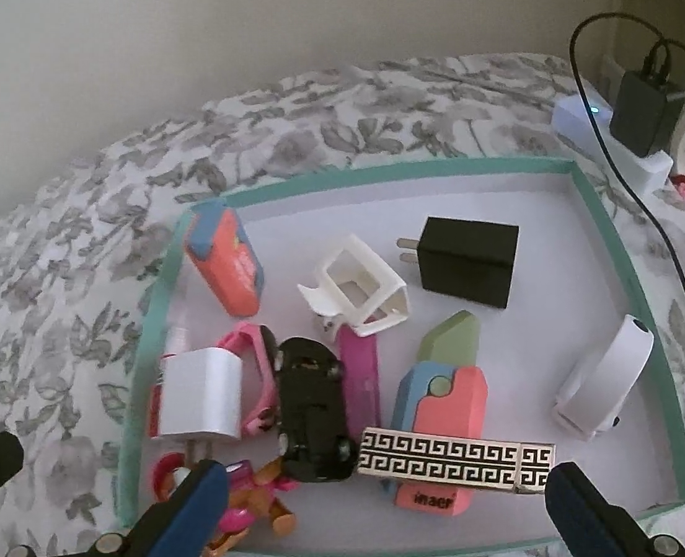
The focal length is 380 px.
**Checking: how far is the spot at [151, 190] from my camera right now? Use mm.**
365 mm

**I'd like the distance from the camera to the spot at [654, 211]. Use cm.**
22.6 cm

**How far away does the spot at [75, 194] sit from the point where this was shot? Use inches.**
18.1 in

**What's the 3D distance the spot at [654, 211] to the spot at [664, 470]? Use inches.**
8.1 in

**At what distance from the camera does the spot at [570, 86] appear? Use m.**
0.355 m

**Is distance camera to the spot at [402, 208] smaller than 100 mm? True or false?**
False

